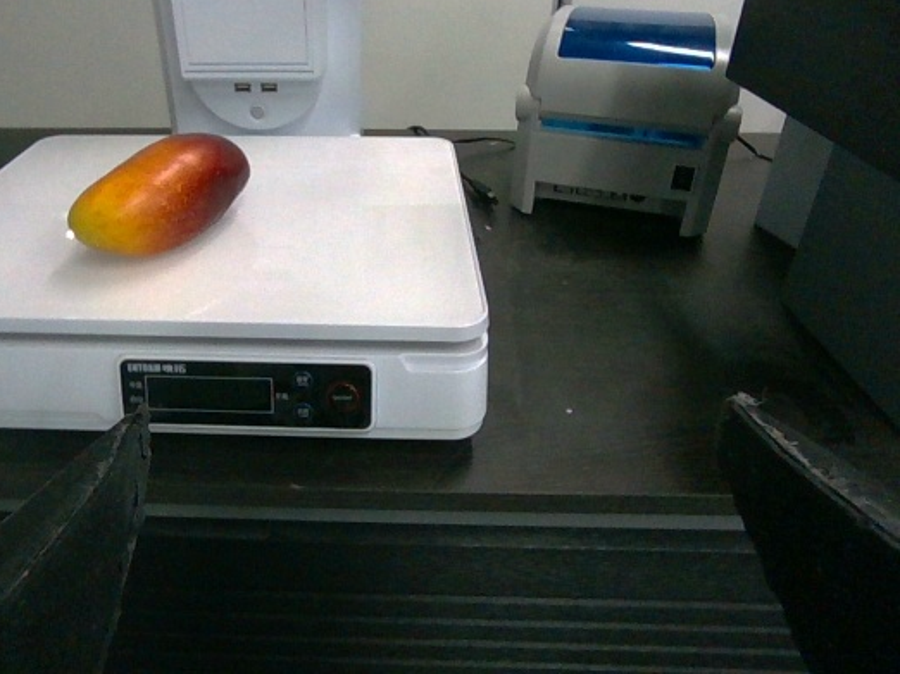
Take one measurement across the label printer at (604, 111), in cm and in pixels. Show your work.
True size ≈ 18.5 cm
Edge pixels: (516, 98), (739, 131)
Apparent size = sqrt((739 - 516)^2 + (131 - 98)^2) = 225 px
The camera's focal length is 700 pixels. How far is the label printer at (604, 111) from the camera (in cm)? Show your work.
Distance = focal length * true size / apparent size = 700 * 18.5 / 225 = 57.6 cm
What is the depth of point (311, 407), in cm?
36.4
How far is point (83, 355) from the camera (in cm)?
36.4
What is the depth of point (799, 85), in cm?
43.2
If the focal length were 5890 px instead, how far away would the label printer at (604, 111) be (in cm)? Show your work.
Distance = focal length * true size / apparent size = 5890 * 18.5 / 225 = 484.3 cm
